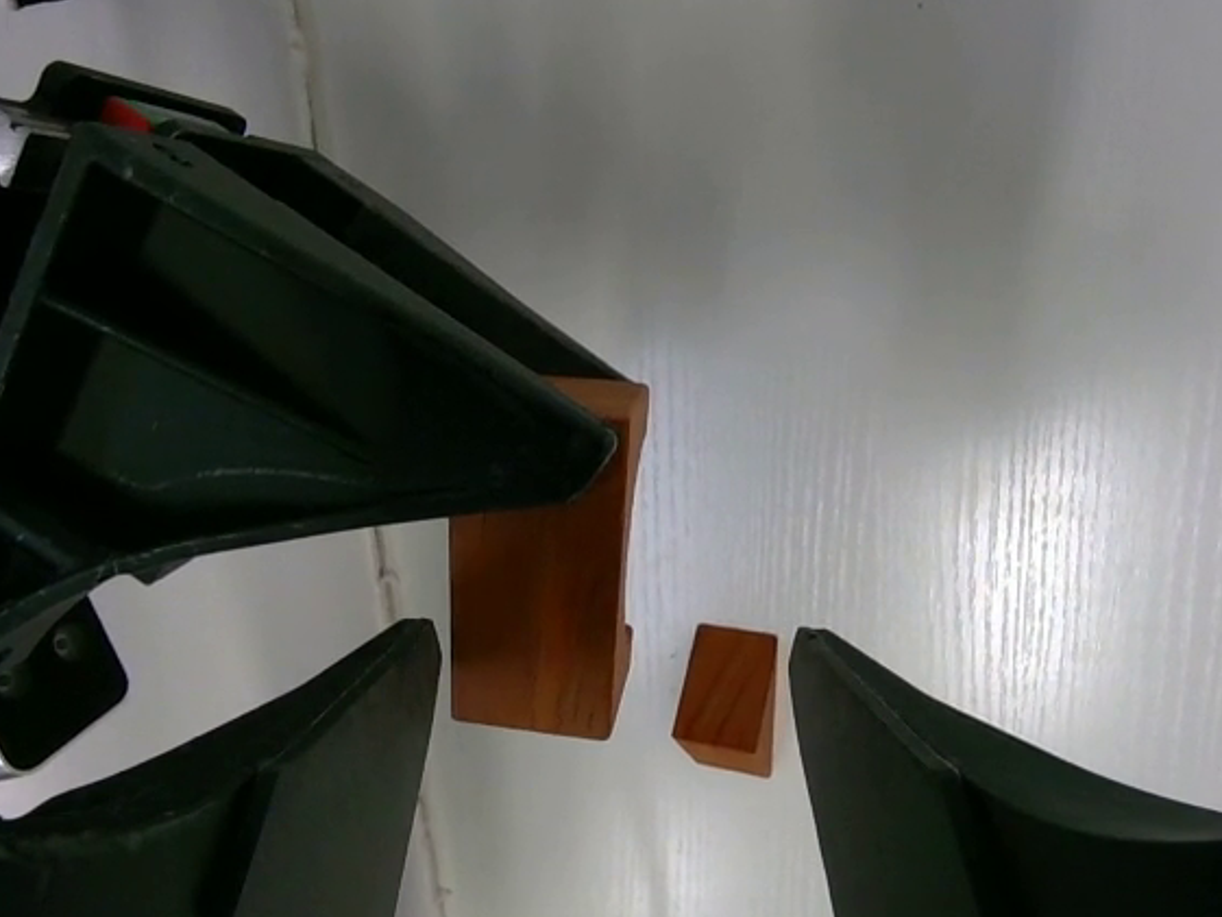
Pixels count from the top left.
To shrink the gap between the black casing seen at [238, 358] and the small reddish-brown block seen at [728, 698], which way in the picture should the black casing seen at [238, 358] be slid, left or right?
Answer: right
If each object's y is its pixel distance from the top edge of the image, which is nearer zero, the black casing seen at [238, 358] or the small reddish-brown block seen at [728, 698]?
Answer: the black casing
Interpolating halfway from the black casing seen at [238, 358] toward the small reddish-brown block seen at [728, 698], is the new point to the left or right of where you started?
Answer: right
